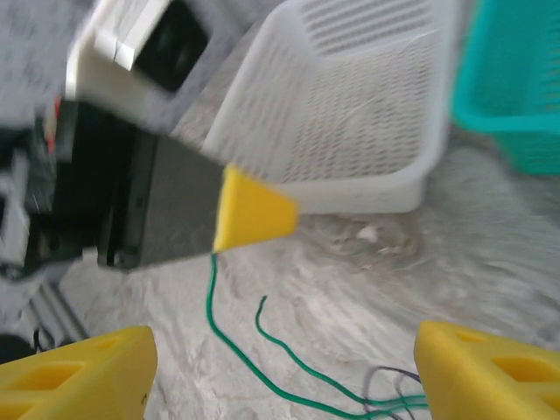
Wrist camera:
How far away is the teal basket near [508, 82] from the hand's fingertips?
33.3 centimetres
How far away is the white basket near [333, 113] from the hand's fingertips?
41.5 centimetres
